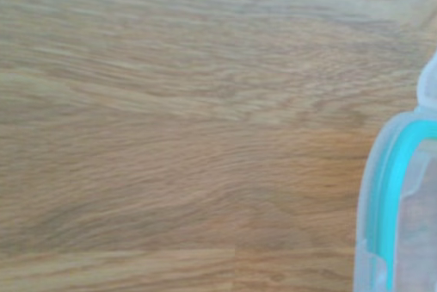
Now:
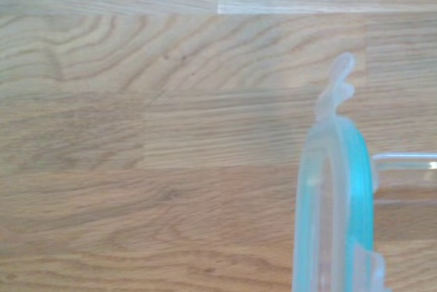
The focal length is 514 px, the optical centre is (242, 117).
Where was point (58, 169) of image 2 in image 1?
[344, 126]
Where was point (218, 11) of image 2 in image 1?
out of view
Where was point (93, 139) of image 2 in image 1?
[387, 89]
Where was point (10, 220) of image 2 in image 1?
[281, 196]
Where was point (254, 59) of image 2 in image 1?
out of view
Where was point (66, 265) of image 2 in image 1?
[344, 264]
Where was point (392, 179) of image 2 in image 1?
out of view
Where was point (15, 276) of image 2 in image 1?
[282, 278]
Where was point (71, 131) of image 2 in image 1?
[363, 73]
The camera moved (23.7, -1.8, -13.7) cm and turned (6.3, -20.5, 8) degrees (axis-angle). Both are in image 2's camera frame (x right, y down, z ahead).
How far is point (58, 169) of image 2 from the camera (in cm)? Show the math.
Match in image 1: (344, 126)
Lens distortion: small
With the camera's turn undone = (344, 126) rotated by (-6.3, 20.5, -8) degrees = (566, 158)
Shift in x = 566 - 58 = 508 px
Pixels from centre = 566 - 242 = 324 px
Depth = (focal length * move right - pixels from centre * move ahead) / shift = (514 * 23.7 - 324 * (-13.7)) / 508 = (12181.8 - (-4438.8)) / 508 = 16620.6 / 508 = 32.7 cm
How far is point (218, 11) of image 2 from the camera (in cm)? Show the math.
Match in image 1: out of view, so can't triangulate
Depth by eye: about 34.8 cm
